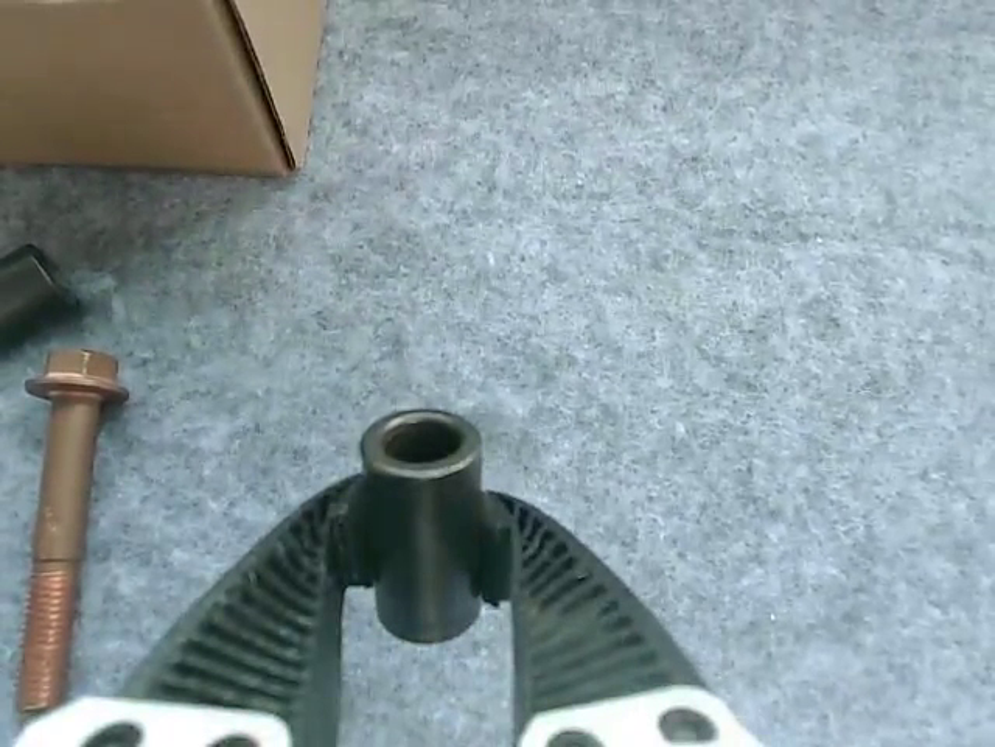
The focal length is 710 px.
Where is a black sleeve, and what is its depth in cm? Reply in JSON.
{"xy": [420, 481], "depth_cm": 10.0}
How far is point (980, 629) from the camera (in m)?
0.153
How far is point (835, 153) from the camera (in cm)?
19.3
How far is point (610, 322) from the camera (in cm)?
17.5
